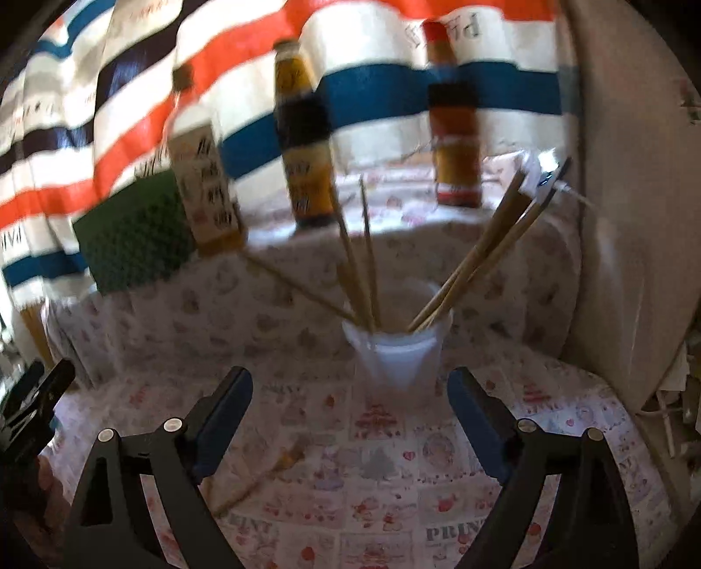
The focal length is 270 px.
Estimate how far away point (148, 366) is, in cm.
35.5
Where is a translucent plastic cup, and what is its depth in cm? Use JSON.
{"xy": [398, 364], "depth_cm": 21.1}
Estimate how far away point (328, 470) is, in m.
0.20
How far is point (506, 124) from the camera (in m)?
0.23
